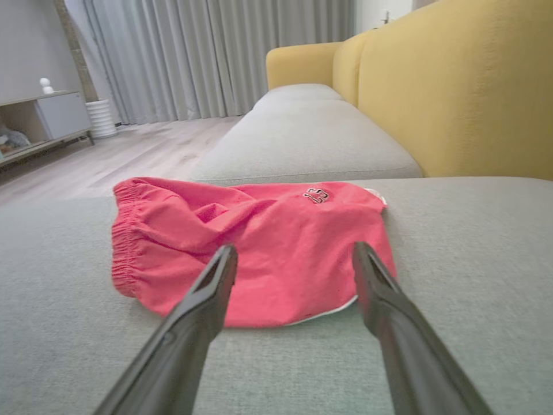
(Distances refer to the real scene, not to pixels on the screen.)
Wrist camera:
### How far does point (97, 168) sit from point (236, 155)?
Best guess: 184.9 centimetres.

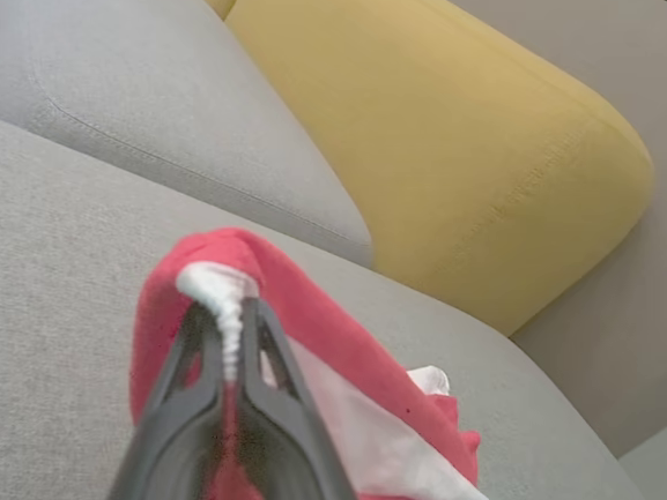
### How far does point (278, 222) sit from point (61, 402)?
Best guess: 52.3 centimetres.

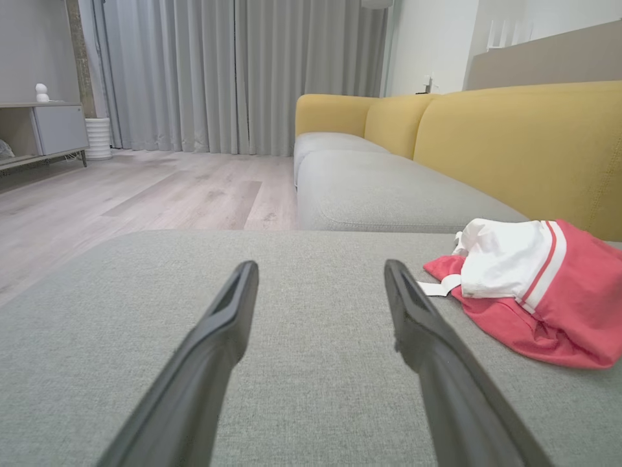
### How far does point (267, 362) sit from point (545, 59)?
Best guess: 157.0 centimetres.

